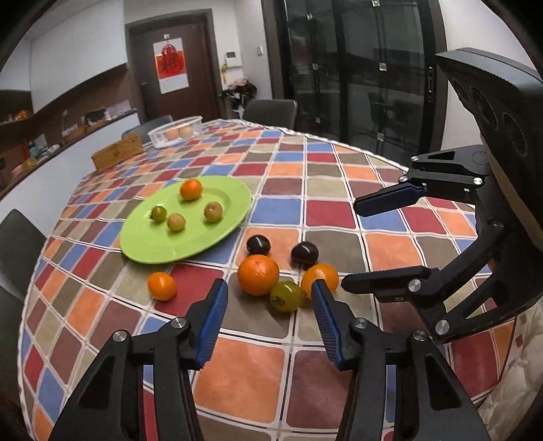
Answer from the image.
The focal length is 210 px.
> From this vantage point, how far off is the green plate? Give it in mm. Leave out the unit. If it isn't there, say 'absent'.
262
